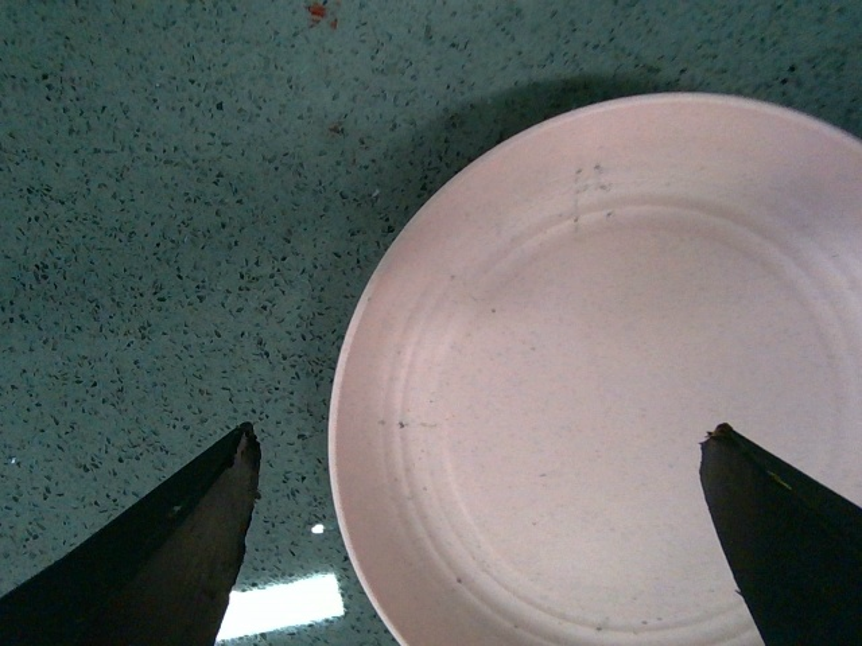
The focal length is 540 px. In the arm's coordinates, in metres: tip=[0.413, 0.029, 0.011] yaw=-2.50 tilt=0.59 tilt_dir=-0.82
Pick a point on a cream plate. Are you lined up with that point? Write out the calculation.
Cream plate: at (636, 279)
Where the gripper would land: (469, 406)
Error right in the image ≈ 0.060 m
Error up in the image ≈ 0.048 m
Image right, in the arm's axes = (cos(yaw), sin(yaw)) = (cos(-2.50), sin(-2.50)) = (-0.801, -0.598)
Image up, in the arm's axes = (-sin(yaw), cos(yaw)) = (0.598, -0.801)
Move = error right × image right + error up × image up = 0.060 × (-0.801, -0.598) + 0.048 × (0.598, -0.801) = (-0.019, -0.074) m
New position = tip + move = (0.413, 0.029) + (-0.019, -0.074) = (0.394, -0.045) m
Length of the move = √((-0.019)² + (-0.074)²) = 0.076 m
Lined up (within 0.02 m)? 0.076 ≥ 0.02, so no
